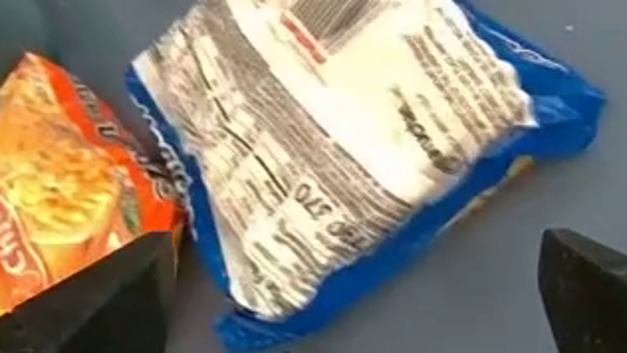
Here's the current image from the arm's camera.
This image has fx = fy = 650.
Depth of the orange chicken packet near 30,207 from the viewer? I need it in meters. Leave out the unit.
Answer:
0.226
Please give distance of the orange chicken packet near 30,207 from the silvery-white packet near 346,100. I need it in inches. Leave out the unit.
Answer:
5.0
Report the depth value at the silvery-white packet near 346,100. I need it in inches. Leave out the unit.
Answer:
6.6
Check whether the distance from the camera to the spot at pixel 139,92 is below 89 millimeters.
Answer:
no
